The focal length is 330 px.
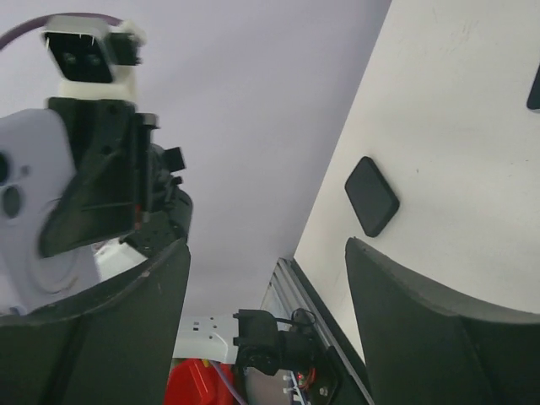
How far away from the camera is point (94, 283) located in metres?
0.223

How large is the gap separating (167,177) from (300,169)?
0.498 m

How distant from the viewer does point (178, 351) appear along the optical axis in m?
0.490

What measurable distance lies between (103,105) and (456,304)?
0.251 m

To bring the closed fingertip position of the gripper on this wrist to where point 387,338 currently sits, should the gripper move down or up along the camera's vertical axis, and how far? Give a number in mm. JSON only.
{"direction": "down", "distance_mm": 22}

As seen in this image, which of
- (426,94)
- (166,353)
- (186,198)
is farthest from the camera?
(426,94)

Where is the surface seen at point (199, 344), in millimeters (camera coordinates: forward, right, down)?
(492, -107, 207)

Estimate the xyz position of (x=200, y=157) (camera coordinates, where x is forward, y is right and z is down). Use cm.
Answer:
(75.5, -16.2, -11.3)

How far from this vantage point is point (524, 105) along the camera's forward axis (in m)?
0.332

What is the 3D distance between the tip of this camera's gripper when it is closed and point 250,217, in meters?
0.676

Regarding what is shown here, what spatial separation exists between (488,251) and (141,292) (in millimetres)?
345

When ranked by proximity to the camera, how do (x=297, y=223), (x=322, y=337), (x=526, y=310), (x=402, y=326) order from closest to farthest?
(x=402, y=326) < (x=526, y=310) < (x=322, y=337) < (x=297, y=223)

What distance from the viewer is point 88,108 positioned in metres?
0.243

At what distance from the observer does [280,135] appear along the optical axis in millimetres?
781

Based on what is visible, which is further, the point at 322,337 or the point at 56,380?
the point at 322,337

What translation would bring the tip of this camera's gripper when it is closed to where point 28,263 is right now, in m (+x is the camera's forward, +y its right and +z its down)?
(0.022, -0.126, 0.012)

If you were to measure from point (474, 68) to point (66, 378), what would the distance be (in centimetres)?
50.0

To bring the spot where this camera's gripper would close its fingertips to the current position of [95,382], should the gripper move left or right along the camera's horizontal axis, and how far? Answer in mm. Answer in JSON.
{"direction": "left", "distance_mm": 37}

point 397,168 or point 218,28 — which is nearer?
point 397,168

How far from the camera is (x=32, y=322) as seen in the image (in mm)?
58

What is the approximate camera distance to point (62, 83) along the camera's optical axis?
0.251 metres

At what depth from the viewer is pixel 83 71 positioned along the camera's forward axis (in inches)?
9.68

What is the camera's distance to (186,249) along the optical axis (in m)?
0.147

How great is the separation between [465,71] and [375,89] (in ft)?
0.725

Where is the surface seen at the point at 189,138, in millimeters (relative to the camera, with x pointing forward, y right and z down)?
(738, -183, -153)

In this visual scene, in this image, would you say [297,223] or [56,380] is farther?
[297,223]

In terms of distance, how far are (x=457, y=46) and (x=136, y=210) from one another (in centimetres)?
46.7
